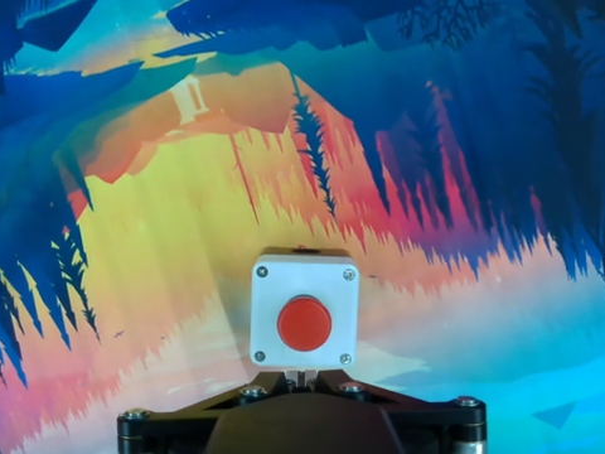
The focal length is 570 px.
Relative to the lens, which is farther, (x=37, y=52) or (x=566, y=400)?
(x=566, y=400)

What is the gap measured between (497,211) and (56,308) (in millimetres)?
351

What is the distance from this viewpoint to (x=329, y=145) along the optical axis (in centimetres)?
43.1

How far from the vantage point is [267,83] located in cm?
42.6

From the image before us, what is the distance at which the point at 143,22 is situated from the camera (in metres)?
0.421

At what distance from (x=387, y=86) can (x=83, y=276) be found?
0.275 m

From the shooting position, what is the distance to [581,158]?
1.415ft

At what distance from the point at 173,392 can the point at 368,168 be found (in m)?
0.236

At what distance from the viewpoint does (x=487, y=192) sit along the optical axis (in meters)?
0.434

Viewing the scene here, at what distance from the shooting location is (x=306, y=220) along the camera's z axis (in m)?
0.439

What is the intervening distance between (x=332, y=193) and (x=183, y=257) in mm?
126

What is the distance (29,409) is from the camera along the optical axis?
458 millimetres

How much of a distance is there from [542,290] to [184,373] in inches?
11.38

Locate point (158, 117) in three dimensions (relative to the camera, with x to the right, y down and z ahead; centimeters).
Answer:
(-10.8, -8.2, 42.9)

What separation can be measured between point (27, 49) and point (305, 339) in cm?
29.5

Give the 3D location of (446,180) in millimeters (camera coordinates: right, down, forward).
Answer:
(110, -35, 433)

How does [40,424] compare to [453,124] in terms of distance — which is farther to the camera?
[40,424]

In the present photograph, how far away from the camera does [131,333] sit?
17.70 inches

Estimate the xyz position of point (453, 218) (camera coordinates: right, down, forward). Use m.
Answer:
(0.116, -0.006, 0.437)

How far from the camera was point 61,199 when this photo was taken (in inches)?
17.20

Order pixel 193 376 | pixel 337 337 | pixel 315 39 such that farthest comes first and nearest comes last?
pixel 193 376
pixel 315 39
pixel 337 337

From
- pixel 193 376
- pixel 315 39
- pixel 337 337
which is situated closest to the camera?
pixel 337 337
